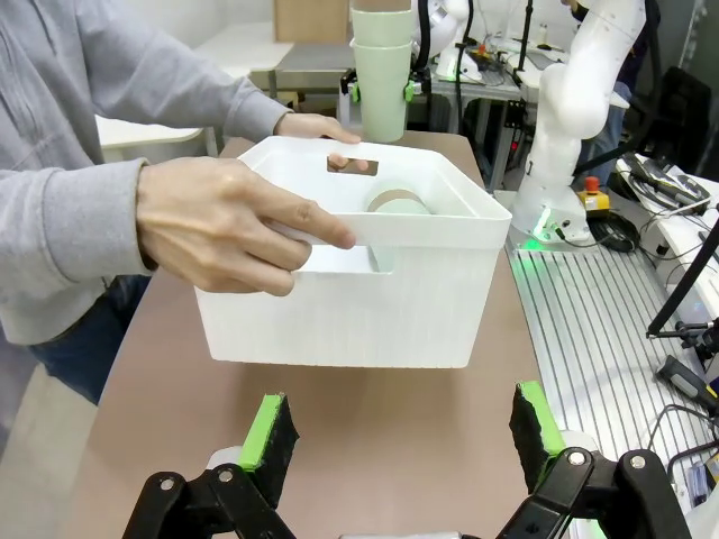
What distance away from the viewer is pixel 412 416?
474 mm

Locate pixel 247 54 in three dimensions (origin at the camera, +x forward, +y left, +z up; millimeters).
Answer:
(1864, 588, 1167)

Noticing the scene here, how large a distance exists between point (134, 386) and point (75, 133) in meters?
0.363

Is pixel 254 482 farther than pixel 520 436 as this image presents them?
No

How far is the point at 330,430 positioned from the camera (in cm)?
45.9

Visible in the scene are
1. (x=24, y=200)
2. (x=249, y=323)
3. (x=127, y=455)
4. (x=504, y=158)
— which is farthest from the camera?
(x=504, y=158)

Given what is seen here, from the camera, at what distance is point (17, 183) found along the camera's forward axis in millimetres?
217

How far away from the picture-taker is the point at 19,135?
0.341m

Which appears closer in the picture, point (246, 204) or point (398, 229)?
point (246, 204)

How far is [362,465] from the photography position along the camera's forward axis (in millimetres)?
429

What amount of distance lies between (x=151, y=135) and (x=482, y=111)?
189.2 cm

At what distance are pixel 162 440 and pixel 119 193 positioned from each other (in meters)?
0.344

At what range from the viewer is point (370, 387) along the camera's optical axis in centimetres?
50.2

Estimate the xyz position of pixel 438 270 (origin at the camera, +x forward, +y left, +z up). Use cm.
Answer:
(32.2, -6.2, 0.6)

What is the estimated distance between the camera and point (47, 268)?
227 mm

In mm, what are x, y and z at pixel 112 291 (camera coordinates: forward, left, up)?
(655, 453, -25)

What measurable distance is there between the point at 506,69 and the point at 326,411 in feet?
7.110

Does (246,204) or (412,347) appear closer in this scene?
(246,204)

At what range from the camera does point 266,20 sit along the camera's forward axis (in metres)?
2.718

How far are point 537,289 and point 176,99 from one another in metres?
0.759

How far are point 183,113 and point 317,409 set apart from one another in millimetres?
436

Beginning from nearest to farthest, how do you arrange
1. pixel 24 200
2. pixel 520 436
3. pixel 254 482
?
pixel 254 482 → pixel 520 436 → pixel 24 200

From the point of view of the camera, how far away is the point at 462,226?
0.967ft
